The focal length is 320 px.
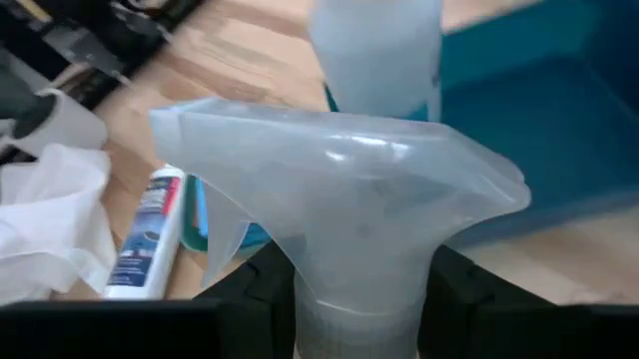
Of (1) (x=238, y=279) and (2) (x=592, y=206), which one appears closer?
(1) (x=238, y=279)

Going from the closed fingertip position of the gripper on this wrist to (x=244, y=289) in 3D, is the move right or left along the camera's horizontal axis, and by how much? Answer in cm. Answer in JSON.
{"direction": "left", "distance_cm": 2.5}

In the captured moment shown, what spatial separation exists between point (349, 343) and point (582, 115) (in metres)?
0.322

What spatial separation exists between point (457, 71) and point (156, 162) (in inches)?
15.09

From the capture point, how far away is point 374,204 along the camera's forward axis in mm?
69

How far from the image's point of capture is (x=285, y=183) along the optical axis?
73 millimetres

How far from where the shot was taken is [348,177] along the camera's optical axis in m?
0.068

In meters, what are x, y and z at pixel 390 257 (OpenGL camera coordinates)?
(0.016, -0.017, -0.073)

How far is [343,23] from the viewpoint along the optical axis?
0.189 m

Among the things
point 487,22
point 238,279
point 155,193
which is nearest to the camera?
point 238,279

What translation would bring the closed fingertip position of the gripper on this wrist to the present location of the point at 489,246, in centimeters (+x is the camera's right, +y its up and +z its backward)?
(12.7, -3.5, -15.4)

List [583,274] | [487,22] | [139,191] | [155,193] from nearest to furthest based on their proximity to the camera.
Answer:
1. [583,274]
2. [487,22]
3. [155,193]
4. [139,191]

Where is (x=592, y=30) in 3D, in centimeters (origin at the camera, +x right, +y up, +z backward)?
(24.7, 13.7, -29.2)

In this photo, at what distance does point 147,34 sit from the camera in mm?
553

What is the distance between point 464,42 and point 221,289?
32.1 cm

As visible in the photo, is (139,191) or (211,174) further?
(139,191)

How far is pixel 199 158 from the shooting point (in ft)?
0.258

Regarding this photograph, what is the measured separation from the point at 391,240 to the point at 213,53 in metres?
0.525

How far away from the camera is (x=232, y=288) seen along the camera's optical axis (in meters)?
0.063

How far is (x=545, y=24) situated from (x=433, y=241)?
331 millimetres

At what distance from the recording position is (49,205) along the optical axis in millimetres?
358

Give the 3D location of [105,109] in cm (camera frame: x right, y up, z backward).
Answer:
(-35.5, 11.9, -53.3)

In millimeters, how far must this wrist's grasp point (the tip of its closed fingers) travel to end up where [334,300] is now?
34

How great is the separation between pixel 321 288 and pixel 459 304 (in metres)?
0.031

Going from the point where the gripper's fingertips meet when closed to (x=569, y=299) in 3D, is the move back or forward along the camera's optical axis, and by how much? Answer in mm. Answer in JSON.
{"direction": "forward", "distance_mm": 121}

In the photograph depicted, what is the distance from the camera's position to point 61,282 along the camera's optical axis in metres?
0.339

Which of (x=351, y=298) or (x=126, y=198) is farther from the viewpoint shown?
(x=126, y=198)
